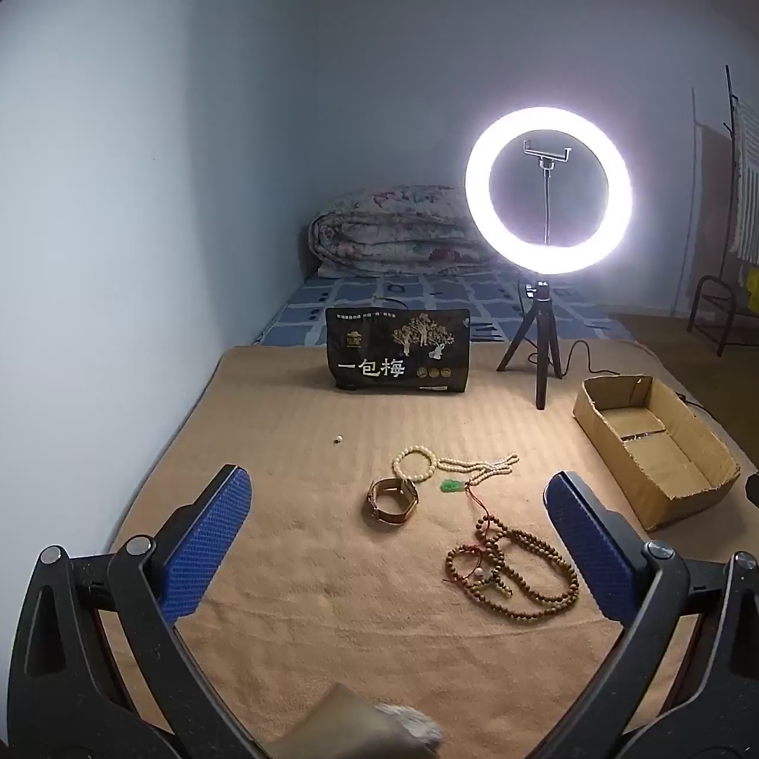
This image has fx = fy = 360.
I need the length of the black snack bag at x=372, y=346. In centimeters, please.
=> 23.5 cm
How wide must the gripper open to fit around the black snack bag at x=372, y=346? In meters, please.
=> 0.130 m
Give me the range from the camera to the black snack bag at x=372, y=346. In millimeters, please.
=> 590 mm
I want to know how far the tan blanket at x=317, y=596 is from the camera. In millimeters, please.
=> 296 mm
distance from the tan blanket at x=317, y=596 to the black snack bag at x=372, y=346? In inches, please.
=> 15.5 in
